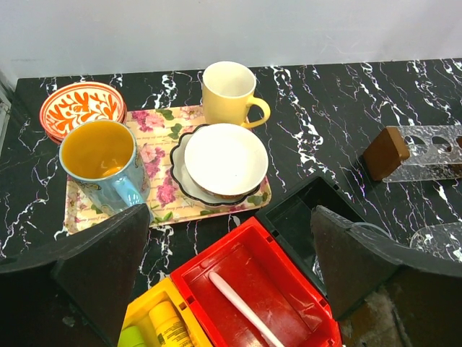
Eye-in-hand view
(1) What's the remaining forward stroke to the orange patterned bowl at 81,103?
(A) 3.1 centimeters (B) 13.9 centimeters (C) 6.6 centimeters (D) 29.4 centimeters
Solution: D
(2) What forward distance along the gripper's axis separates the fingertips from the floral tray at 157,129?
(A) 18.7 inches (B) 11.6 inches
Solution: B
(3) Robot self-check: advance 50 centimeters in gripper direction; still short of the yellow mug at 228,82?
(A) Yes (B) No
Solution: B
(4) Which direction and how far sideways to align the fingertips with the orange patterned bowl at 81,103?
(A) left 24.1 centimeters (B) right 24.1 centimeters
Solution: A
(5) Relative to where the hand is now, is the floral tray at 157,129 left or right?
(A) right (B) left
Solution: B
